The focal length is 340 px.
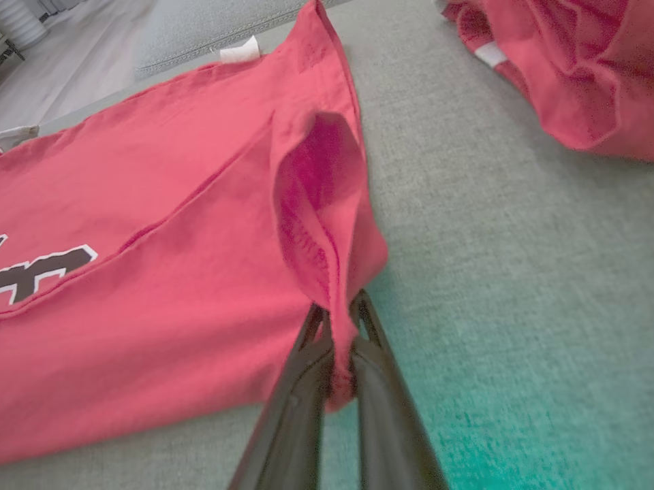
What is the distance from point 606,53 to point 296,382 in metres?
0.14

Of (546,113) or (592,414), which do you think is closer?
(592,414)

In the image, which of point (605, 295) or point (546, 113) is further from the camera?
point (546, 113)

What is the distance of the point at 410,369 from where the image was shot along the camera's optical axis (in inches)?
3.99

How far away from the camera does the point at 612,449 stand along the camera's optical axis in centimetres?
7.8

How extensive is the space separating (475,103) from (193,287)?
0.15 meters

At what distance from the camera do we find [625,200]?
0.11 metres

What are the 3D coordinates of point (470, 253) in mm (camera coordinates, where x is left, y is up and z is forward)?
(-51, -3, 117)

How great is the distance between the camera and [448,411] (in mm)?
93

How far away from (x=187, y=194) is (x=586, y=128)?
0.552 ft

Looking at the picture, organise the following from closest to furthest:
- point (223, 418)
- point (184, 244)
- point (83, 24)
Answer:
1. point (223, 418)
2. point (184, 244)
3. point (83, 24)

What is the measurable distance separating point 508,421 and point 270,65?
224 mm

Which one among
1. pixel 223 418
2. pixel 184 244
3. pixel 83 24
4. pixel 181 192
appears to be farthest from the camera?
pixel 83 24

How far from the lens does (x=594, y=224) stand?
111 mm

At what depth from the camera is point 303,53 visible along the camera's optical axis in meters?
0.21

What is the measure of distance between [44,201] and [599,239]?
0.928 ft

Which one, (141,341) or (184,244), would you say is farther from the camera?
(184,244)

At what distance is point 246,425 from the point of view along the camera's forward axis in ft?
0.35

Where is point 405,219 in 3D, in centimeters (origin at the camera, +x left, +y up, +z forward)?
(-3.1, 1.0, 13.2)

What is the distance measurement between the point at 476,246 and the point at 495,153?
0.05m

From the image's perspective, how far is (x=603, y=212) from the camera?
0.11 m

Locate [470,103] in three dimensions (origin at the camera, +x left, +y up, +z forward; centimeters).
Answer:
(-6.7, 6.6, 15.9)

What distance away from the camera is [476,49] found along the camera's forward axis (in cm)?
17.6
